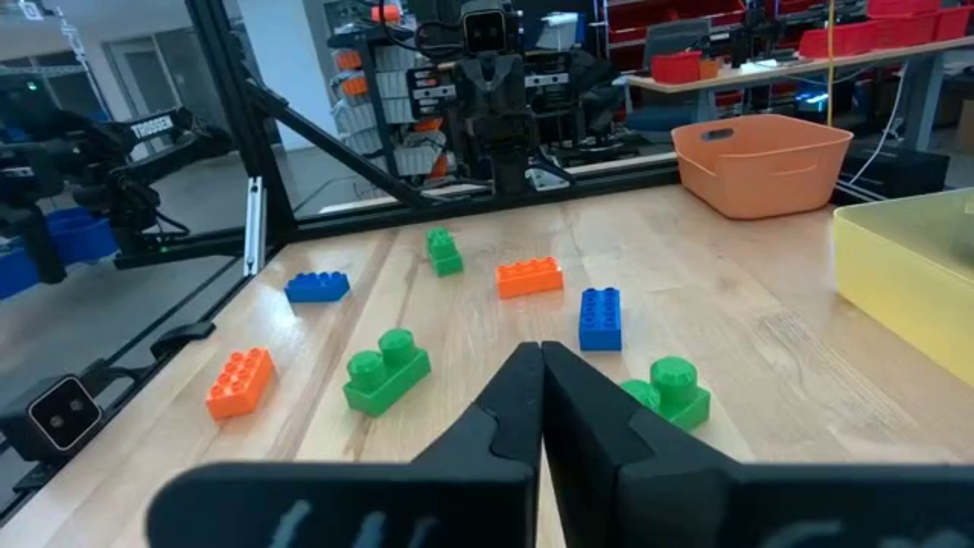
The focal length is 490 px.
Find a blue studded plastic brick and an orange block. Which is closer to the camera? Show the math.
Blue studded plastic brick: at (600, 318), depth ~ 38.5 cm
Orange block: at (533, 276), depth ~ 47.5 cm
Comparison: 38.5 < 47.5
Closer: blue studded plastic brick
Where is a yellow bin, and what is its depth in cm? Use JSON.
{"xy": [901, 271], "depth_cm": 31.6}
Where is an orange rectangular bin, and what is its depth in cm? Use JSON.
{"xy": [758, 160], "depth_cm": 51.3}
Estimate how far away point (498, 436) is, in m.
0.064
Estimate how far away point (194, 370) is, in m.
0.450
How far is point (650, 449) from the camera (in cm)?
6.1
